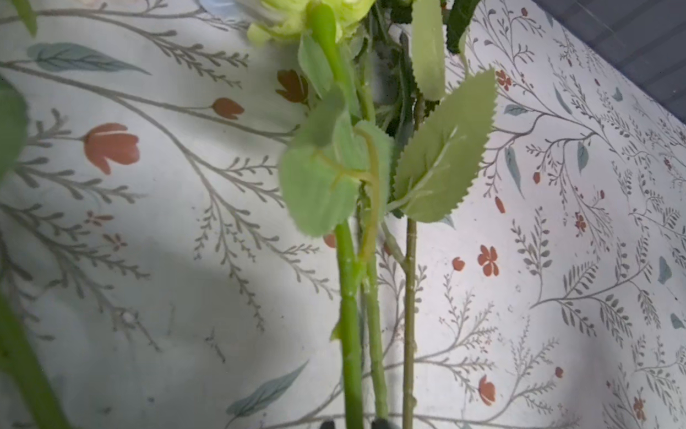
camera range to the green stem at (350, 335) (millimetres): 104
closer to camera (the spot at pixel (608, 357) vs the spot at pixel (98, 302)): spot at pixel (98, 302)
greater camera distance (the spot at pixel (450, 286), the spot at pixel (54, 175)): spot at pixel (450, 286)
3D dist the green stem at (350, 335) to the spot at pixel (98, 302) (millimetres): 71
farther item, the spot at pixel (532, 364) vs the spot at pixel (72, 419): spot at pixel (532, 364)
